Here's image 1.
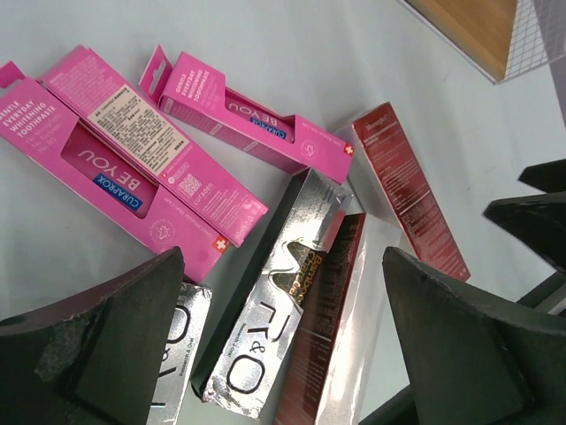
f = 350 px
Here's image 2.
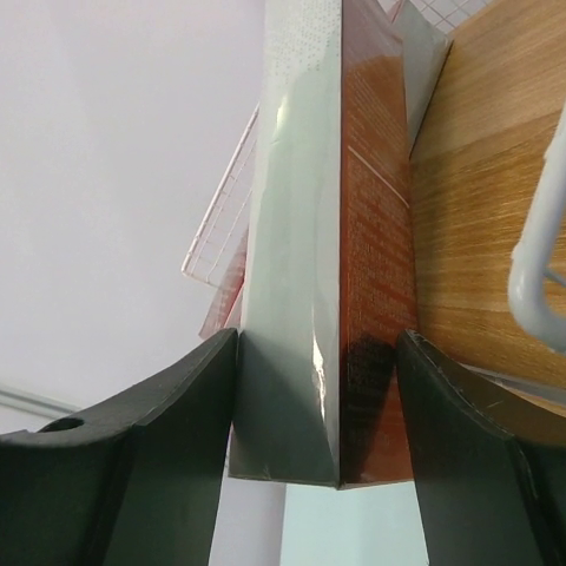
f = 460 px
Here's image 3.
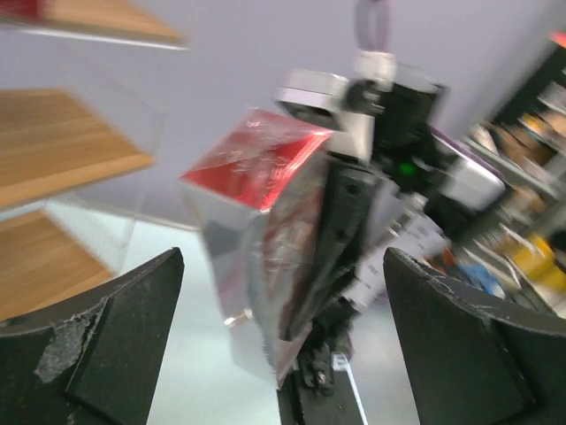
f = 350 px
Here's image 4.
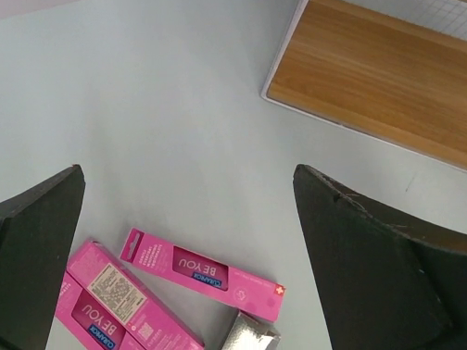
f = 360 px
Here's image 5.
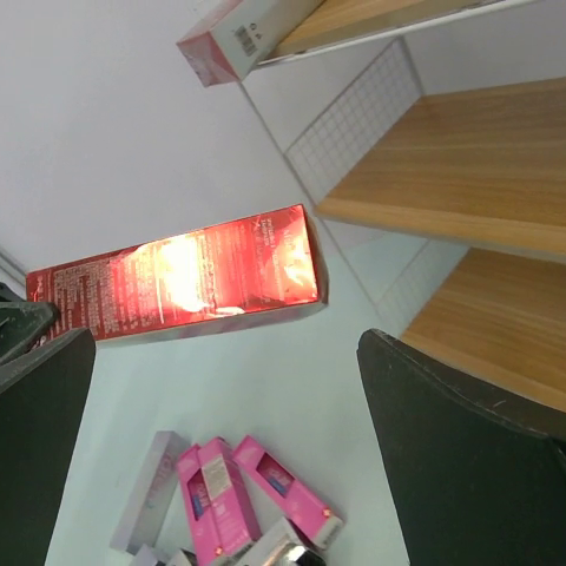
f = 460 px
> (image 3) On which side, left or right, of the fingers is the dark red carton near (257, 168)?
left
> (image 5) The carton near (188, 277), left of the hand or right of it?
left
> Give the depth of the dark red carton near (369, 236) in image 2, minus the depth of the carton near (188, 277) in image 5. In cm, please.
-12.2 centimeters
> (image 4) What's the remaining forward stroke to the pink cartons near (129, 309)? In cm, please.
1.1 centimeters
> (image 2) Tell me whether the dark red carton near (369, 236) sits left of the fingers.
no
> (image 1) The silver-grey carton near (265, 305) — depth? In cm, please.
24.7 centimeters
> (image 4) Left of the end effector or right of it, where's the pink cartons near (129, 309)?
left
